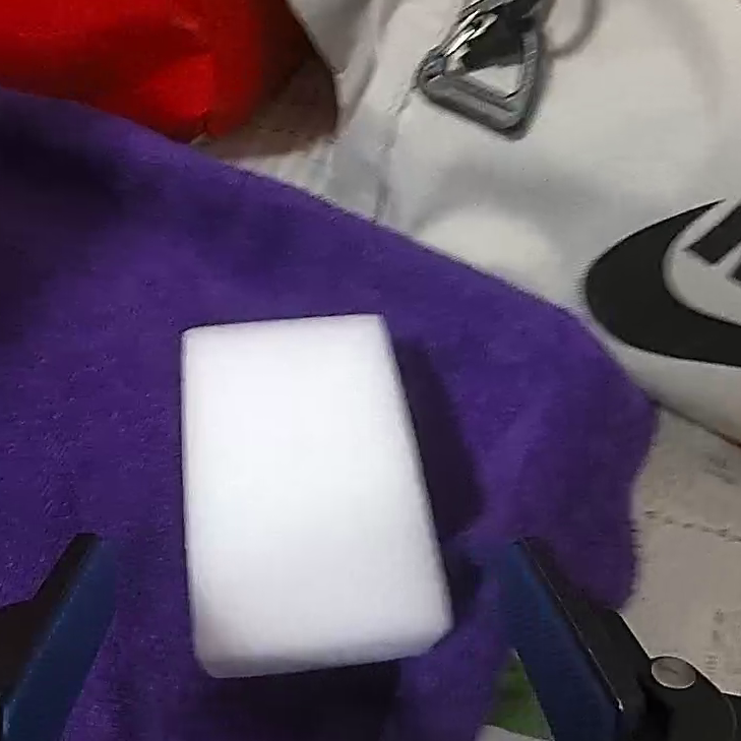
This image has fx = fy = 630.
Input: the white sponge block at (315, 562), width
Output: ~5.1 centimetres
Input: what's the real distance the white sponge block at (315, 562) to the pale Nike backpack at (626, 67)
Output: ~13.8 centimetres
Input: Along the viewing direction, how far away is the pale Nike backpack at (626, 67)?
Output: ~12.7 centimetres
